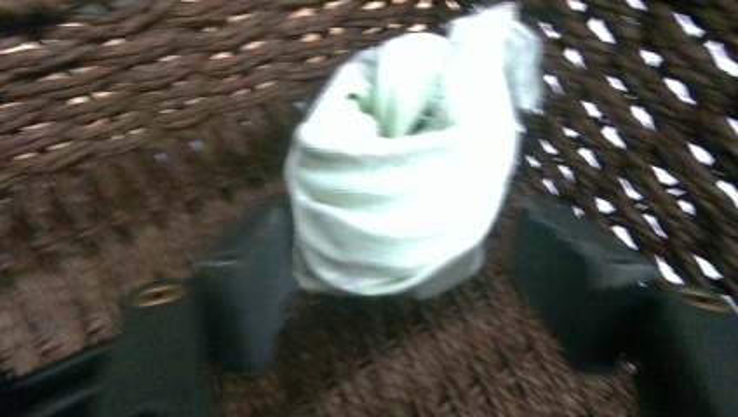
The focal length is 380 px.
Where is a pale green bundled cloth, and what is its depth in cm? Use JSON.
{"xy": [401, 183], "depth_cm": 7.6}
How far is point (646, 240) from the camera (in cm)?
10.7
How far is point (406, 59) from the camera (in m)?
0.089
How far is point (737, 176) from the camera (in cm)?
7.9
